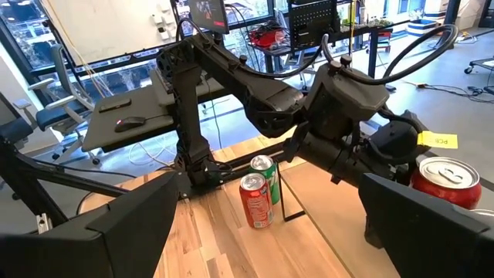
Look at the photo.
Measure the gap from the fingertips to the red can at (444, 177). approximately 26.0 cm
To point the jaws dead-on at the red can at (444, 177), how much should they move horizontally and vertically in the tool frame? right by 20.1 cm, down by 8.0 cm
